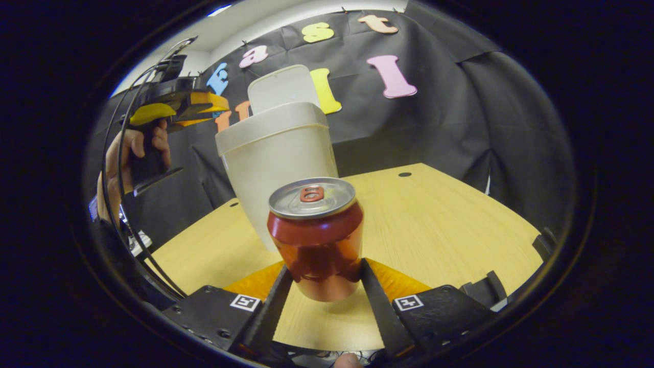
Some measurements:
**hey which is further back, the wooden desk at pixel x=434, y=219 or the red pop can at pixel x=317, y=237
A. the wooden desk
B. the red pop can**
A

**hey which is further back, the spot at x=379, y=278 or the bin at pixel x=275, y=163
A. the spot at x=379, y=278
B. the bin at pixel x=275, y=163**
B

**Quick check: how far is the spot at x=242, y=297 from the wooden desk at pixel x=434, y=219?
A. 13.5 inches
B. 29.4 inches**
A

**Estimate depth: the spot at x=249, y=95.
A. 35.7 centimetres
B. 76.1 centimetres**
A

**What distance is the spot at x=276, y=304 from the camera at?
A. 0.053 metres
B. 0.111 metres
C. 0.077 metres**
C

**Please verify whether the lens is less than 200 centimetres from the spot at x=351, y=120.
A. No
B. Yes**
B

